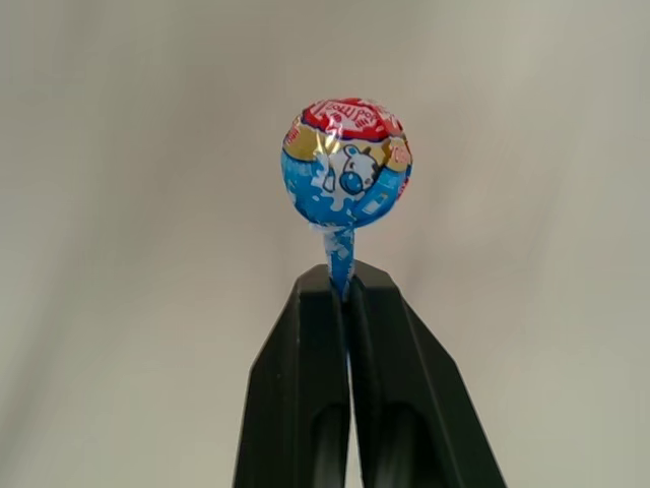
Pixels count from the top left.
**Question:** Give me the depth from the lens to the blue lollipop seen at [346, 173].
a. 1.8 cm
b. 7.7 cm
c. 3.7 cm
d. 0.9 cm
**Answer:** b

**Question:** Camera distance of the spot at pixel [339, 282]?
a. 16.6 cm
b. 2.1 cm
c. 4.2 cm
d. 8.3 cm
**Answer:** d

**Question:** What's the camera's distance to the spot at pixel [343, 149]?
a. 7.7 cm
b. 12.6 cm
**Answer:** a

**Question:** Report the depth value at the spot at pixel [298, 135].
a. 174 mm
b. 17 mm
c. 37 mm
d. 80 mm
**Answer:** d

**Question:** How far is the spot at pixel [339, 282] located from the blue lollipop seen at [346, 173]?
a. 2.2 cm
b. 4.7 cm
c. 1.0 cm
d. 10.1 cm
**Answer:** a

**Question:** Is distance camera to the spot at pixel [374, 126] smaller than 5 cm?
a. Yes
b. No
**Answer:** b

